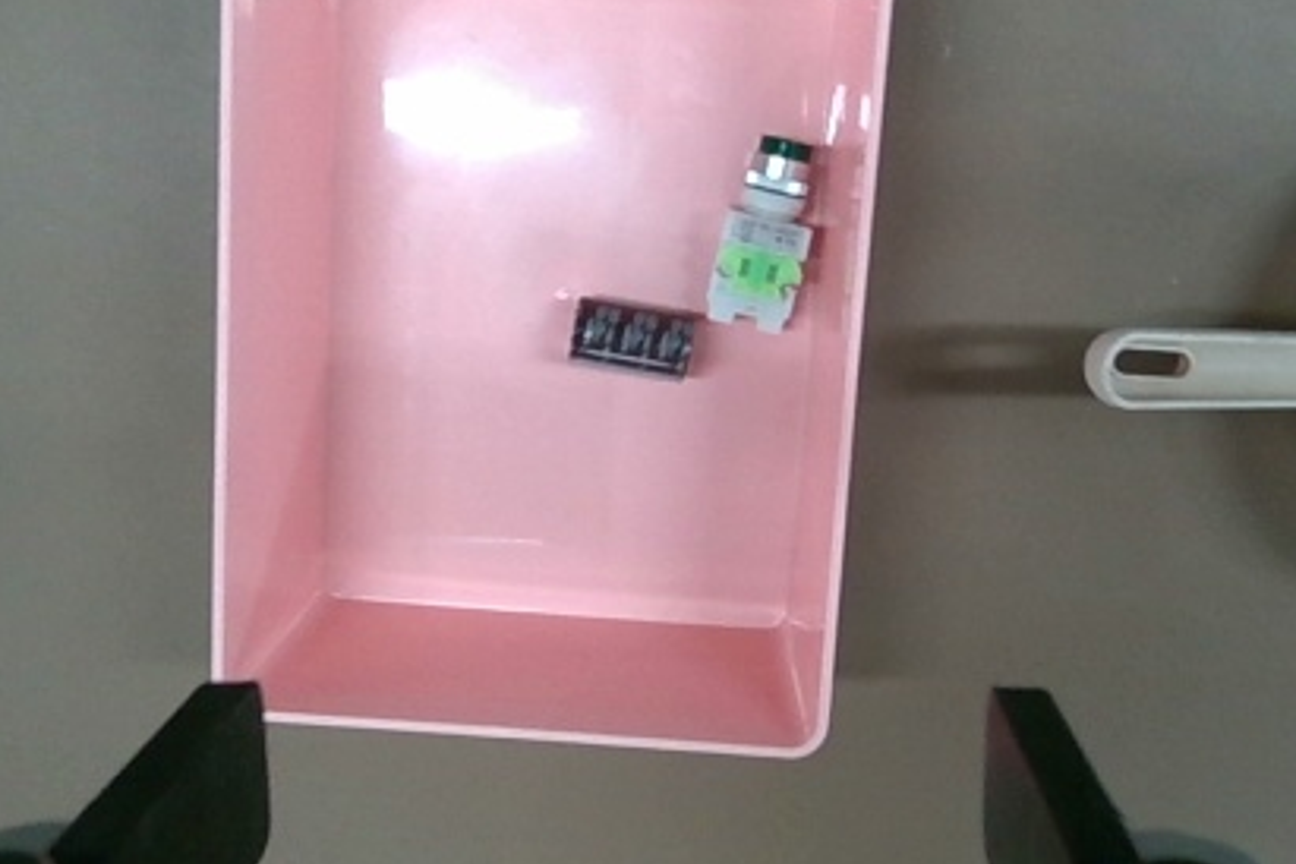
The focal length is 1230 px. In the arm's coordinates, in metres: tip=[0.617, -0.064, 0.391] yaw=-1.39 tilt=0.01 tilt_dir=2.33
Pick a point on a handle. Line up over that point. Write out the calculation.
Handle: pixel (1215, 386)
Going straight down, the gripper lands at: (689, 358)
Gap right in the picture ≈ 0.211 m
Gap up in the picture ≈ -0.008 m
Picture right, in the arm's axes = (cos(yaw), sin(yaw)) = (cos(-1.39), sin(-1.39)) = (0.180, -0.984)
Picture up, in the arm's axes = (-sin(yaw), cos(yaw)) = (0.984, 0.180)
Move = gap right × picture right + gap up × picture up = 0.211 × (0.180, -0.984) + (-0.008) × (0.984, 0.180) = (0.030, -0.209) m
New position = tip + move = (0.617, -0.064) + (0.030, -0.209) = (0.647, -0.273) m
Distance to move = √(0.030² + (-0.209)²) = 0.211 m
Lined up already (within 0.02 m)? 0.211 ≥ 0.02, so no
